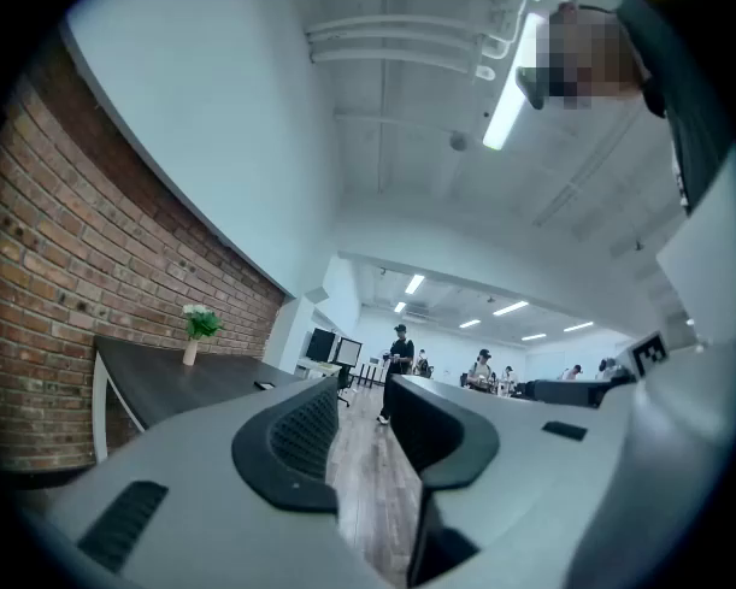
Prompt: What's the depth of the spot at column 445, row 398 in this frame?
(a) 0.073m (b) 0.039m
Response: (a)

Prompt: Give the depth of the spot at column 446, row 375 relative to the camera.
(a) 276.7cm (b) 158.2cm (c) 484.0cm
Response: (c)

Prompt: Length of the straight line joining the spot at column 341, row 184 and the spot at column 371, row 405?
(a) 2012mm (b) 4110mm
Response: (b)

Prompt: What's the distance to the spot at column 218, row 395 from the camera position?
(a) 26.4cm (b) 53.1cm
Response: (b)

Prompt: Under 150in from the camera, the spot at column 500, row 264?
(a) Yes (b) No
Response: (a)

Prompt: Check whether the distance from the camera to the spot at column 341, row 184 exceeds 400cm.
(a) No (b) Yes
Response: (a)

